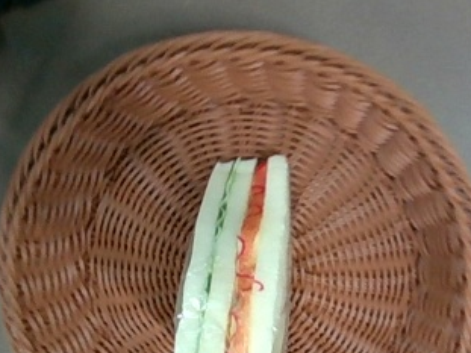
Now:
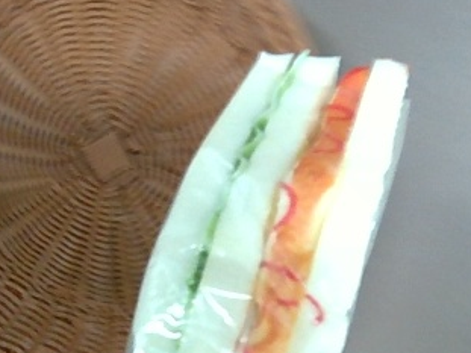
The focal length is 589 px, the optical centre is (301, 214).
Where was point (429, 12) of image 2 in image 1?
out of view
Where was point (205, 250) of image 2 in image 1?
moved
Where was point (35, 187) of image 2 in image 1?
[159, 265]
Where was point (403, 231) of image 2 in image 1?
out of view
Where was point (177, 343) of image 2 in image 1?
moved
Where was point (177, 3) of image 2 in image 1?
[371, 163]
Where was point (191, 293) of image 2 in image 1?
moved
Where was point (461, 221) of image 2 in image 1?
out of view
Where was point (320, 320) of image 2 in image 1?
moved
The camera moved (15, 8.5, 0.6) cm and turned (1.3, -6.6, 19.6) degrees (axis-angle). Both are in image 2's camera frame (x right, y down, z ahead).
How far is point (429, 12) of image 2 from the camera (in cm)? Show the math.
Same point in image 1: out of view, so can't triangulate
Depth by eye: about 36.1 cm
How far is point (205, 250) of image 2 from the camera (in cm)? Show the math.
Same point in image 1: it moved, so can't triangulate
Depth by eye: about 13.4 cm
